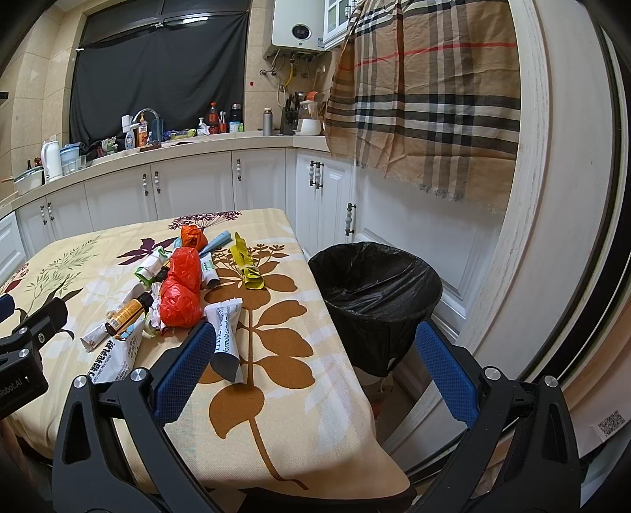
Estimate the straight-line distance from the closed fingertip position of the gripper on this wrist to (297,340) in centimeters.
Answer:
10.1

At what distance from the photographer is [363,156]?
0.619 meters

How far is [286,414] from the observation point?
0.491 ft

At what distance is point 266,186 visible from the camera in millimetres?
1270

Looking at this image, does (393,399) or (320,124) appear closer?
(393,399)

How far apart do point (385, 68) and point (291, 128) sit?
1.125m

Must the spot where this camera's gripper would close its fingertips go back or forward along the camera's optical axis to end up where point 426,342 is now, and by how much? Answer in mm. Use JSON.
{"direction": "back", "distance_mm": 28}

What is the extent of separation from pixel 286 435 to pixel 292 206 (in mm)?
1320

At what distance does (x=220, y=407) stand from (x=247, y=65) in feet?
6.358

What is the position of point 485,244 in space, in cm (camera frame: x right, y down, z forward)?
(33.0, -2.1, 39.3)

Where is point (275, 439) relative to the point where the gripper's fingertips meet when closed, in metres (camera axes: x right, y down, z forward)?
(-0.030, 0.091, 0.002)

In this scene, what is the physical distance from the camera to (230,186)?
119.1 centimetres

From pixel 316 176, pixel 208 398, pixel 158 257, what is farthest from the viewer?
pixel 316 176

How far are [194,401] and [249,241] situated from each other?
0.956ft

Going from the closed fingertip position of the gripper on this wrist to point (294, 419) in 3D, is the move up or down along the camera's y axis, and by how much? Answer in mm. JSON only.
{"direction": "down", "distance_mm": 83}

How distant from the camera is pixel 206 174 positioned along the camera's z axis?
110.5 cm

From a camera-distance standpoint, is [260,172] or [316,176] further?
[260,172]

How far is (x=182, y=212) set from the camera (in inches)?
44.59

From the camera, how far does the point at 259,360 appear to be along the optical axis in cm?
19.5

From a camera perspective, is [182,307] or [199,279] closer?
[182,307]

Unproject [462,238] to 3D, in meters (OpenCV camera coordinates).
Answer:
(0.307, -0.034, 0.446)

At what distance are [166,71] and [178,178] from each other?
102.7 centimetres

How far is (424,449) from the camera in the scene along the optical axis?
0.259 m

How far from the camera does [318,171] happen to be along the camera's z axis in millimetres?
995

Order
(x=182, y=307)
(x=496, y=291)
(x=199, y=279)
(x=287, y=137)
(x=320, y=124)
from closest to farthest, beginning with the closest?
(x=496, y=291)
(x=182, y=307)
(x=199, y=279)
(x=287, y=137)
(x=320, y=124)

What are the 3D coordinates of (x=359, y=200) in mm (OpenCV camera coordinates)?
(143, -180, 784)

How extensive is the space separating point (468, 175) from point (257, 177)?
42.56 inches
